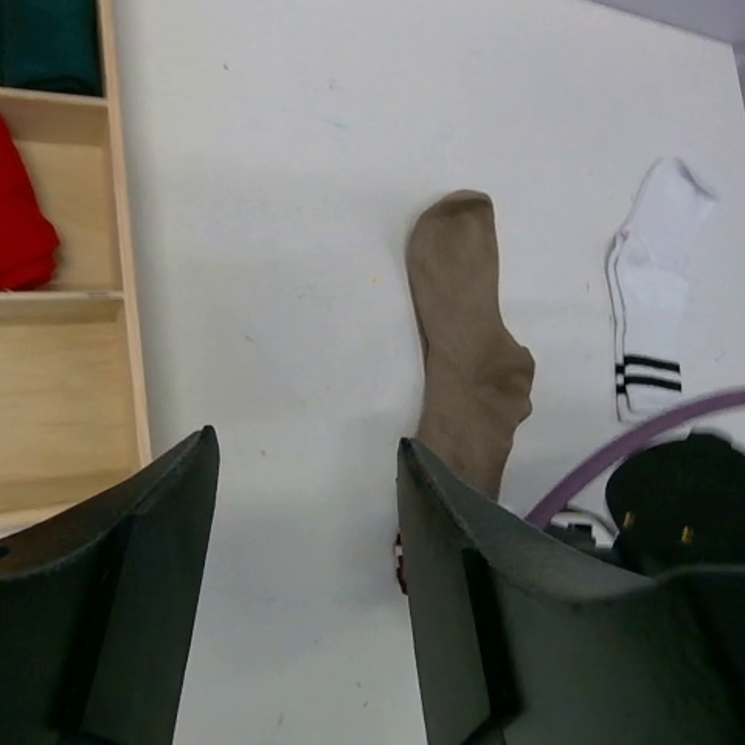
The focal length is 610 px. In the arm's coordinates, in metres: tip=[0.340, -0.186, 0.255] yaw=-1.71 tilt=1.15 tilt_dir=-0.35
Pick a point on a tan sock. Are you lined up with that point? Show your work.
Tan sock: at (480, 373)
Where the gripper would land if lowered straight down: (150, 485)
Error right in the image ≈ 0.240 m
Error up in the image ≈ 0.092 m
Image right, in the arm's axes = (cos(yaw), sin(yaw)) = (cos(-1.71), sin(-1.71)) = (-0.139, -0.990)
Image up, in the arm's axes = (-sin(yaw), cos(yaw)) = (0.990, -0.139)
Move = error right * image right + error up * image up = 0.240 * (-0.139, -0.990) + 0.092 * (0.990, -0.139) = (0.058, -0.250) m
Target = tip + move = (0.340, -0.186) + (0.058, -0.250) = (0.398, -0.436) m
Distance to move = sqrt(0.058^2 + (-0.250)^2) = 0.257 m
Lined up (within 0.02 m)? 0.257 >= 0.02, so no
